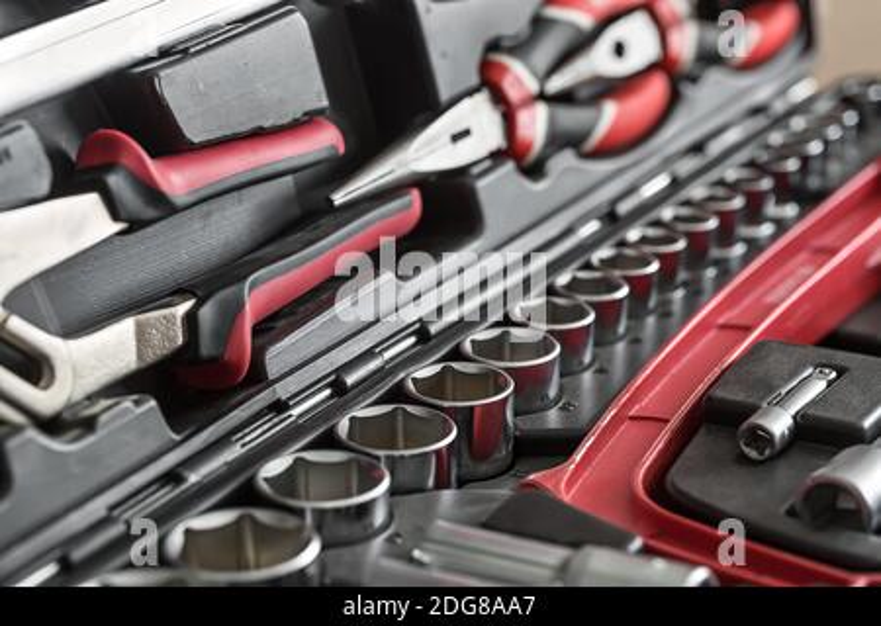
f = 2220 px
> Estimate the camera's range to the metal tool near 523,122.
0.711 metres
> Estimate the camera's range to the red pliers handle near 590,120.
0.745 metres
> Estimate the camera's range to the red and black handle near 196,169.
0.604 metres
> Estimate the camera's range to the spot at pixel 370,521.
0.569 metres
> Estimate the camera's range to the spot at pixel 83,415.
0.561 metres
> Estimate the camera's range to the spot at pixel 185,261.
0.627 metres
